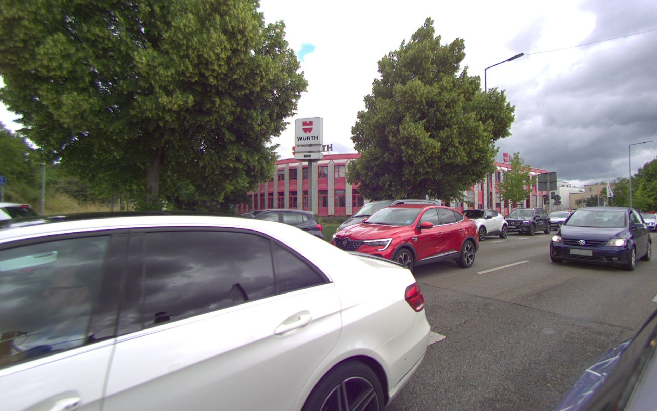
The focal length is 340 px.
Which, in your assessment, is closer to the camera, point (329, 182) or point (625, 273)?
point (625, 273)

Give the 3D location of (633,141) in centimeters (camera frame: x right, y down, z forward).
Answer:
(4370, -810, 4803)

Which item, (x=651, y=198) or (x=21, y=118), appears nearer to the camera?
(x=21, y=118)

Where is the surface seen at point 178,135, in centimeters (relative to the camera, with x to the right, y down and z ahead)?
(-445, -195, 1038)

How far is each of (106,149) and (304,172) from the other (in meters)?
30.6

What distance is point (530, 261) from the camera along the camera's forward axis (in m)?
9.32

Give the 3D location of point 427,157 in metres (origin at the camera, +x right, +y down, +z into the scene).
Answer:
(5.26, -2.19, 17.27)

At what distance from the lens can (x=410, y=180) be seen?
20253 mm

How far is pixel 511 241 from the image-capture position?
14547 mm

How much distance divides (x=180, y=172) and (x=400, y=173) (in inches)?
448

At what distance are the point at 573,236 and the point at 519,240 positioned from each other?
6717 mm

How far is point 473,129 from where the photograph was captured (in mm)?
16827

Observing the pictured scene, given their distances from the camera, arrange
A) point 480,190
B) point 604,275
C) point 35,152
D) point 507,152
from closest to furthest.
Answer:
point 604,275, point 35,152, point 480,190, point 507,152

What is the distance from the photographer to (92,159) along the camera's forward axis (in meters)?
11.6

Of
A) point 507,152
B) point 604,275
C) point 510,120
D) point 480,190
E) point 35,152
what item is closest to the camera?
point 604,275

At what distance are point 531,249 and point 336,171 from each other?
112ft

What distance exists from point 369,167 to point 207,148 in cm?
1037

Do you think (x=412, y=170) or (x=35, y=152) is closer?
(x=35, y=152)

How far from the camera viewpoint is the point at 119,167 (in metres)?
11.7

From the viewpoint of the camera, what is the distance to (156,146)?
1154 centimetres

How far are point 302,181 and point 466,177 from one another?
24527mm

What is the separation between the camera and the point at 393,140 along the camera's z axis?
17.1 meters

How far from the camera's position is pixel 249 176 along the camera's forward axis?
12.9m
